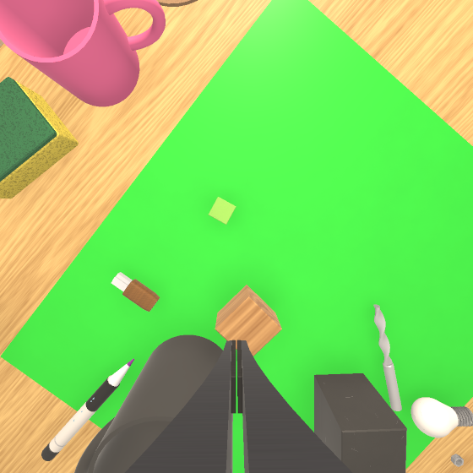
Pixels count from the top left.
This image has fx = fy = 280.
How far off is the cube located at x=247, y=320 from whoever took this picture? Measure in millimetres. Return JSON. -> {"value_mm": 243}
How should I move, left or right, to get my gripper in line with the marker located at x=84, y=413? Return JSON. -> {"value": "left"}
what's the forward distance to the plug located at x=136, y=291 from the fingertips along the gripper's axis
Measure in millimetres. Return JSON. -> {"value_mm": 113}
